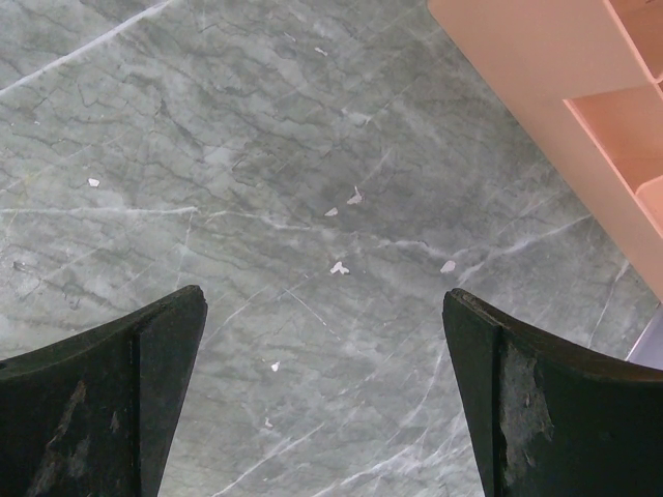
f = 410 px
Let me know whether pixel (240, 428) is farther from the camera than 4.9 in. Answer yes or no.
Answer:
Yes
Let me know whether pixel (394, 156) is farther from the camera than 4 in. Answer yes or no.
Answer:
Yes
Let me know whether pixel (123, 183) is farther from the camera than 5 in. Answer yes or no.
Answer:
Yes
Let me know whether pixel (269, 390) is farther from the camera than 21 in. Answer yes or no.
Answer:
No
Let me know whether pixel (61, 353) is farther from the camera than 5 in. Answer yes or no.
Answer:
No
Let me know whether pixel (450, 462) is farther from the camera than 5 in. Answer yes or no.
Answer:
Yes
